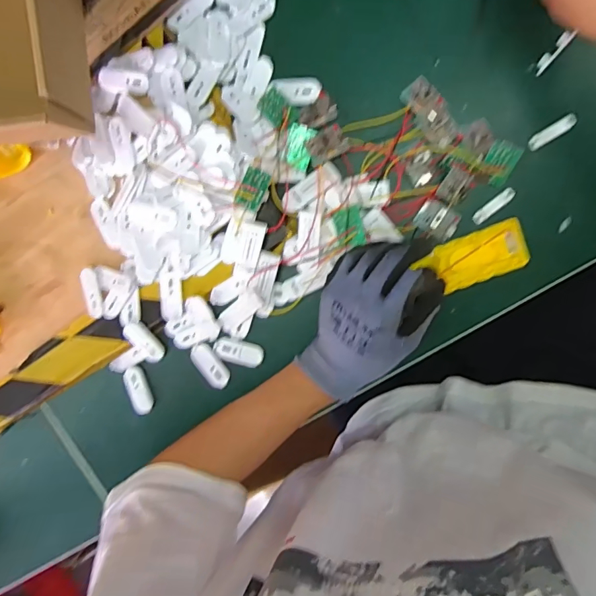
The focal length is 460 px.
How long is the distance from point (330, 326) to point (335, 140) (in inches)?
6.53

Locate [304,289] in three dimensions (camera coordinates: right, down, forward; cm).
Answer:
(0.6, -0.9, 43.9)

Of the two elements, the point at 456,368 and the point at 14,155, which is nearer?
the point at 14,155

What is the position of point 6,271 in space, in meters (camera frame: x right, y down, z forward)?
(-0.299, -0.027, 0.469)

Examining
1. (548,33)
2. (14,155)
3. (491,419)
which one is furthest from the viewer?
(491,419)

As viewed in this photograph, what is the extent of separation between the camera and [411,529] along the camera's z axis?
1.219ft

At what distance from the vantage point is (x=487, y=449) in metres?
0.421

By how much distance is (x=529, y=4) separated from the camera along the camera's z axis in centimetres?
39.3

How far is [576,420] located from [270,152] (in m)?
0.419

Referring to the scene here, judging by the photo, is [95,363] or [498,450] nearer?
[498,450]

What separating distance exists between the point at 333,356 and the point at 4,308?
34.6 cm

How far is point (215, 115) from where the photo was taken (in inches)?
16.45

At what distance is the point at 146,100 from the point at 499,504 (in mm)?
460

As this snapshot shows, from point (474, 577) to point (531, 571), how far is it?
38mm

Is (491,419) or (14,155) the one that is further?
(491,419)

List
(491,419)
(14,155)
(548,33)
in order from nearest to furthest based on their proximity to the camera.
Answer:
1. (548,33)
2. (14,155)
3. (491,419)

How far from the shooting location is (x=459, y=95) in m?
0.410

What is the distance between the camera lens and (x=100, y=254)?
45.0 cm

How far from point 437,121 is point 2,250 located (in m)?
0.442

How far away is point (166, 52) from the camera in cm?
41.1

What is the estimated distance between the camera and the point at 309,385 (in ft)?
1.364

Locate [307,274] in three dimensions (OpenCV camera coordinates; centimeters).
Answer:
(0.9, -2.2, 43.1)

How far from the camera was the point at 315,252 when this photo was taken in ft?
1.384
